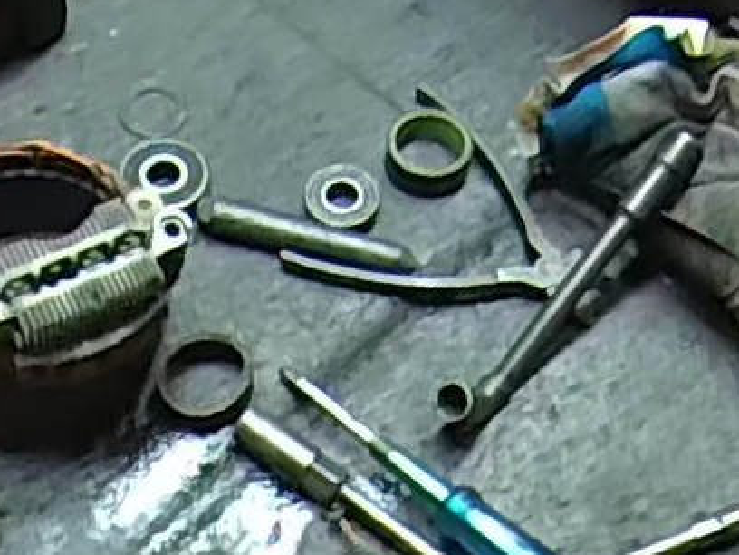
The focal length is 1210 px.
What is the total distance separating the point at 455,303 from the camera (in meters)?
0.559

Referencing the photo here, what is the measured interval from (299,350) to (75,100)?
0.180 metres

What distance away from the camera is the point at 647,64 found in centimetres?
52.6

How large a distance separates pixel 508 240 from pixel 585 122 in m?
0.072

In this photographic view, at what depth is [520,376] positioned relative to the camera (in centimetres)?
53.2

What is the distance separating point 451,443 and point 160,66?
0.248m

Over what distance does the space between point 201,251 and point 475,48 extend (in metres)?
0.194

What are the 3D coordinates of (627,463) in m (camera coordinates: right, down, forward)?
(0.111, 0.080, 0.517)

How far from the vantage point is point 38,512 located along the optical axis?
49.4 cm

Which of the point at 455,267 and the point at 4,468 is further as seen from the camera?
the point at 455,267

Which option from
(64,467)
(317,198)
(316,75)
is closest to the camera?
(64,467)

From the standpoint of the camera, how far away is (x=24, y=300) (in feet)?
1.376

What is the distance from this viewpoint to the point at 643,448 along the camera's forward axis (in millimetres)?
521

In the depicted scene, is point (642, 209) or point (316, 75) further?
point (316, 75)

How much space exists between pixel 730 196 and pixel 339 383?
18.9cm

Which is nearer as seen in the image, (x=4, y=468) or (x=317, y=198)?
(x=4, y=468)

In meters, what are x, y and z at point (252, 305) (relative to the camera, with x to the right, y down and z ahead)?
(-0.052, 0.013, 0.545)

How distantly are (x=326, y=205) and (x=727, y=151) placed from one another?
0.182 metres

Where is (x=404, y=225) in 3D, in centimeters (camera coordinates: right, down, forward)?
(1.7, -2.4, 57.5)

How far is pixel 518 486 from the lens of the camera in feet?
1.673

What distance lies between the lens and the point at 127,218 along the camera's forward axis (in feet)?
1.452

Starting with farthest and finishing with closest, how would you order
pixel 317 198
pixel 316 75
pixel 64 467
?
pixel 316 75 > pixel 317 198 > pixel 64 467

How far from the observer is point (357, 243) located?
21.52 inches
